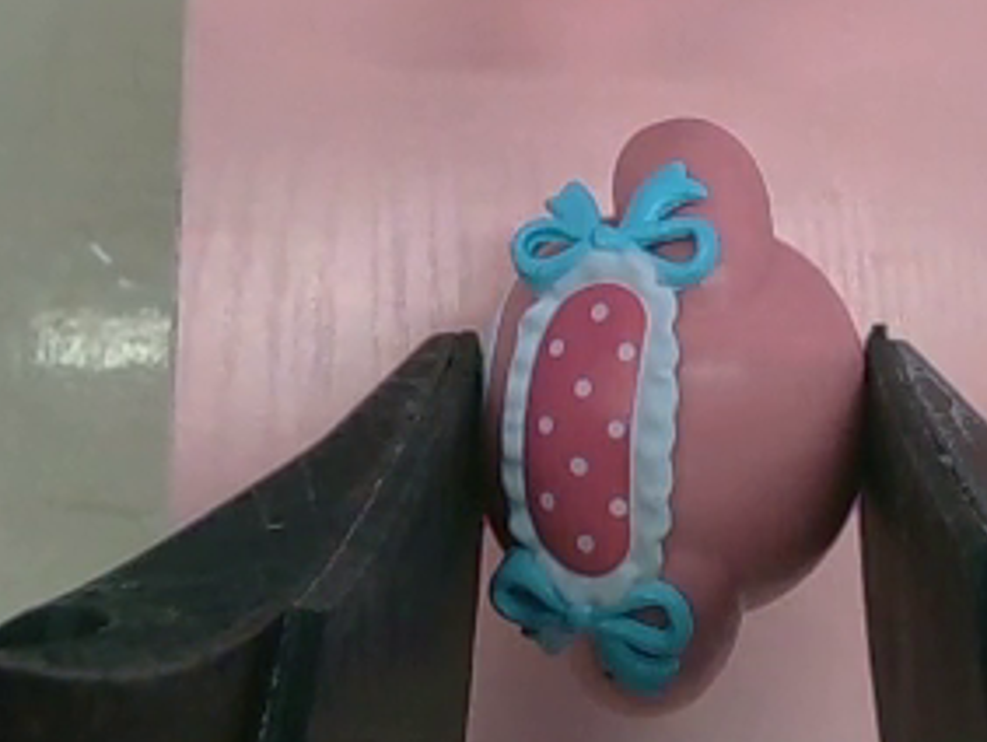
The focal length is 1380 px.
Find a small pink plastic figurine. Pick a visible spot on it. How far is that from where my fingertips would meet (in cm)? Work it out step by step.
Where the fingertips would meet: pixel (673, 359), depth ≈ 14.9 cm
Small pink plastic figurine: pixel (670, 355), depth ≈ 12.2 cm
Ahead = object depth − fingertip depth = 12.2 − 14.9 = -2.7 cm
Right of the fingertips ≈ 0.0 cm
Down from the fingertips ≈ -0.4 cm
Distance = √(ahead² + right² + down²) = √((-2.7)² + 0.0² + (-0.4)²) = 2.7 cm
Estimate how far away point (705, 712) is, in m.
0.17
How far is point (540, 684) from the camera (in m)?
0.17
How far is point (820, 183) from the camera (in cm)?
19.4
